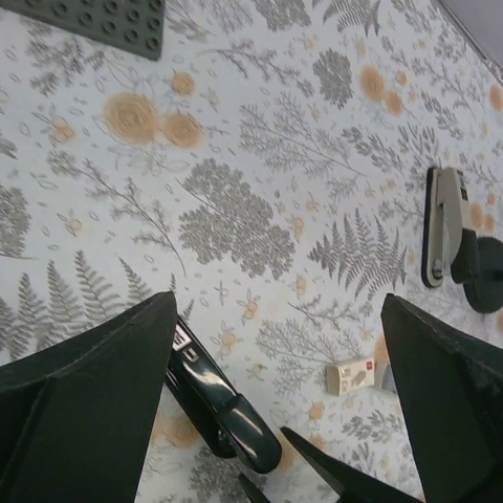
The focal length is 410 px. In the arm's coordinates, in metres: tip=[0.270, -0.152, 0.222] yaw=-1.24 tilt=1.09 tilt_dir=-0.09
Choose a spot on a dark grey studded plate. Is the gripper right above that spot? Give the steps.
Dark grey studded plate: pixel (129, 25)
Going straight down, the gripper lands at: (115, 291)
Offset right in the image ≈ -0.001 m
Offset up in the image ≈ 0.199 m
Image right, in the arm's axes = (cos(yaw), sin(yaw)) = (cos(-1.24), sin(-1.24)) = (0.325, -0.946)
Image up, in the arm's axes = (-sin(yaw), cos(yaw)) = (0.946, 0.325)
Move = offset right · image right + offset up · image up = -0.001 · (0.325, -0.946) + 0.199 · (0.946, 0.325) = (0.188, 0.066) m
Goal = tip + move = (0.270, -0.152) + (0.188, 0.066) = (0.458, -0.086) m
Distance to move = √(0.188² + 0.066²) = 0.199 m
Lined up (within 0.02 m)? 0.199 ≥ 0.02, so no
